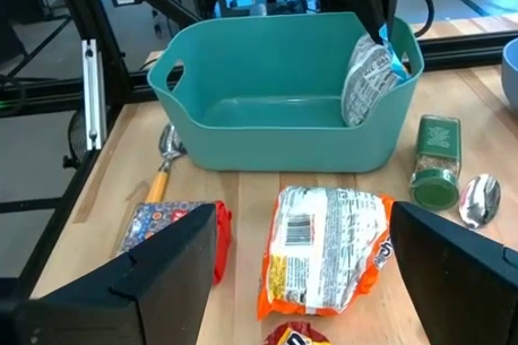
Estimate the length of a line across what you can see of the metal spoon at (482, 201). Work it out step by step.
Actual size ≈ 3.6 cm
Endpoints: (459, 201), (499, 201)
Size in the image = 499 - 459 = 40 px
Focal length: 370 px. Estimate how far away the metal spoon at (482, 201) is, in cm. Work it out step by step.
Distance = focal length × actual size / size in the image = 370 × 3.6 / 40 = 33.3 cm
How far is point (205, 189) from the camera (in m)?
0.415
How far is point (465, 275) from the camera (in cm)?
7.7
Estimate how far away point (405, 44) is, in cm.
40.2
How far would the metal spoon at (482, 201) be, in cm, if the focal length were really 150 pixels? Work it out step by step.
Distance = focal length × actual size / size in the image = 150 × 3.6 / 40 = 13.5 cm
